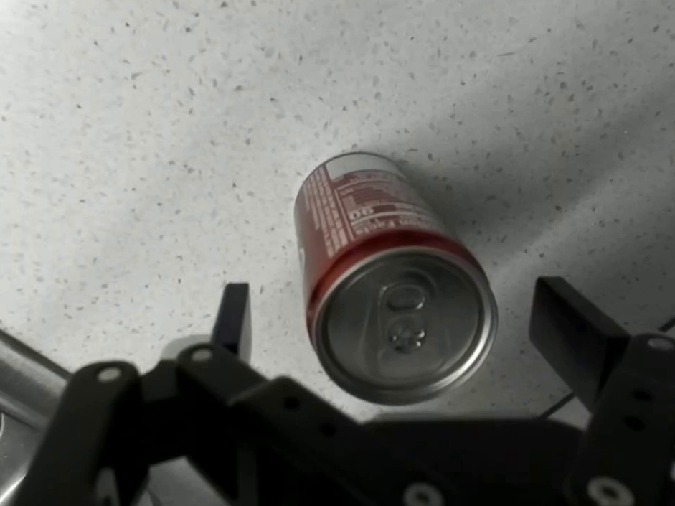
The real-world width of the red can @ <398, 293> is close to 48 mm.
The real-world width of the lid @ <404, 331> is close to 53 mm.
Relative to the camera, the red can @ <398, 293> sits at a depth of 149 mm.
